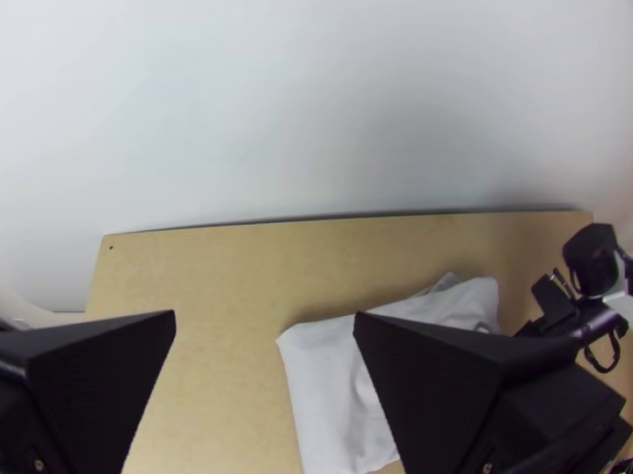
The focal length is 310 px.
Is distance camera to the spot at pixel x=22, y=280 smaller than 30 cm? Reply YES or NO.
NO

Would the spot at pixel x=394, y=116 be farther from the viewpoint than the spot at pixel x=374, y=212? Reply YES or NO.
NO

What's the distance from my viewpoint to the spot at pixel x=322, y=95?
33 cm

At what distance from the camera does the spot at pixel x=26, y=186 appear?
30 cm

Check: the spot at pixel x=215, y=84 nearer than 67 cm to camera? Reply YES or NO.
YES

